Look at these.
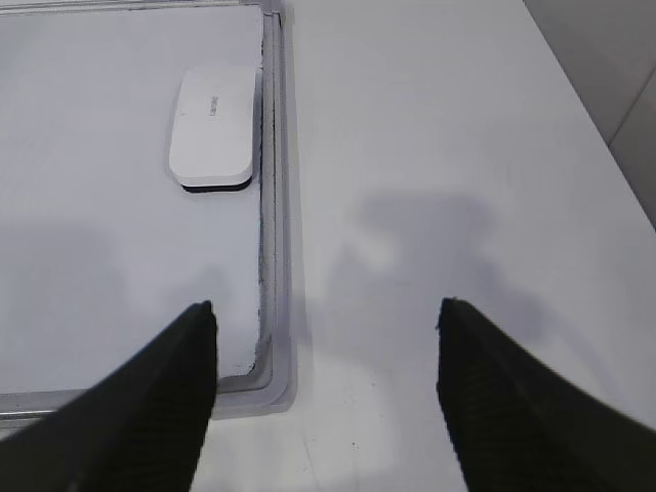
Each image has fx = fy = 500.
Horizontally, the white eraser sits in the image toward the left.
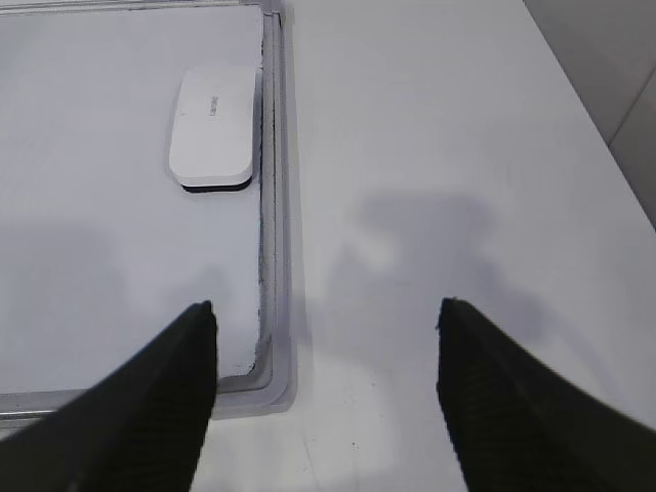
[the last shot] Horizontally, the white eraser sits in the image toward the left.
